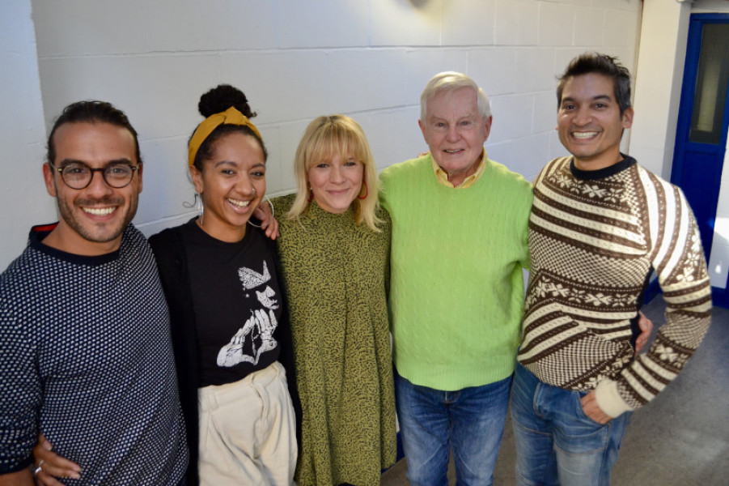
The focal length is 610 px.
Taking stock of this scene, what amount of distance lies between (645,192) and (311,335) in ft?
3.35

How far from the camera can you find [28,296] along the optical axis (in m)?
1.17

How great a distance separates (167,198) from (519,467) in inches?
57.7

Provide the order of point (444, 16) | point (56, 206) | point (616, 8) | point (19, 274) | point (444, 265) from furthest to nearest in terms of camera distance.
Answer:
point (616, 8)
point (444, 16)
point (444, 265)
point (56, 206)
point (19, 274)

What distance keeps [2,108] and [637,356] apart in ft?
5.81

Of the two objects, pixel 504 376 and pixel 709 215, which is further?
pixel 709 215

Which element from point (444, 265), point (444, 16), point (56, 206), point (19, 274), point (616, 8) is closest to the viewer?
point (19, 274)

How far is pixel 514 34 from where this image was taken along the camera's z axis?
10.7 ft

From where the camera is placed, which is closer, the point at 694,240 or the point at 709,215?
the point at 694,240

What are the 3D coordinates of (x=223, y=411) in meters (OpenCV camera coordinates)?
(-0.36, 0.44, 1.57)

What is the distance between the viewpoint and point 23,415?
1183 mm

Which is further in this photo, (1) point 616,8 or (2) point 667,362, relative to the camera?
(1) point 616,8

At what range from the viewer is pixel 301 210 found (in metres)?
1.75

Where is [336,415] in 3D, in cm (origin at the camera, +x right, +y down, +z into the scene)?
(-8, 53, 187)

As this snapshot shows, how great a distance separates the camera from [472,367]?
1894 millimetres

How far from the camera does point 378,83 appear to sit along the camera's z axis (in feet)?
8.33

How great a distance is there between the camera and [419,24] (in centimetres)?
268

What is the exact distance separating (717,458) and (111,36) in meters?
3.09

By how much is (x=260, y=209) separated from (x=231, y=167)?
0.72 feet

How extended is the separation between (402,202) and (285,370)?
63cm

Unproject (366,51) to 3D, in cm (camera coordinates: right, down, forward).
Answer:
(1, -78, 246)

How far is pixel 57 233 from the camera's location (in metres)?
1.28

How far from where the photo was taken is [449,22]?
112 inches
